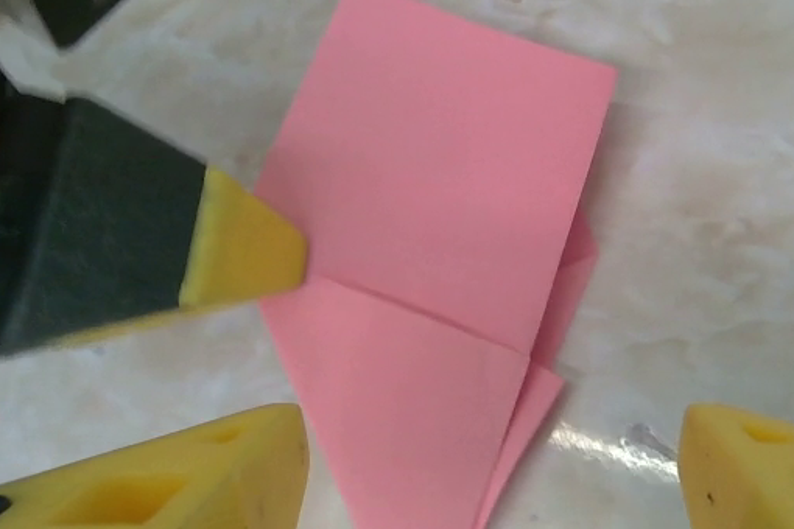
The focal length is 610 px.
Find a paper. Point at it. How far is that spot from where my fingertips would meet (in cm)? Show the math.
Where the fingertips would meet: at (495, 433), depth ~ 9.3 cm
Paper: at (433, 150), depth ~ 19.6 cm
Ahead = object depth - fingertip depth = 19.6 - 9.3 = 10.3 cm
Right of the fingertips ~ -1.9 cm
Down from the fingertips ~ -5.2 cm
Total distance = sqrt(ahead**2 + right**2 + down**2) = sqrt(10.3**2 + (-1.9)**2 + (-5.2)**2) = 11.7 cm
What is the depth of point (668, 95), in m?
0.224
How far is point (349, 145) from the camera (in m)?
0.196
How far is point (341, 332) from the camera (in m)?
0.184
